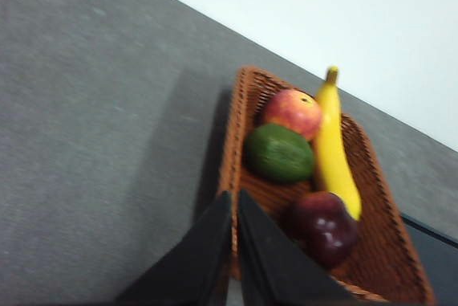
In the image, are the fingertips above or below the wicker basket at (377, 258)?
above
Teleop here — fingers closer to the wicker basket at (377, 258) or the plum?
the plum
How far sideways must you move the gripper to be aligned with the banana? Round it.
right: 12 cm
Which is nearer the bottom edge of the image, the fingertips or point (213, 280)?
point (213, 280)
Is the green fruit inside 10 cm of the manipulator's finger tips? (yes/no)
no
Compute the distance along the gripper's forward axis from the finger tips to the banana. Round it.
29 cm
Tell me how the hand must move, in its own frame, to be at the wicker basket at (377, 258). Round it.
right: 13 cm, then down: 17 cm, then forward: 17 cm
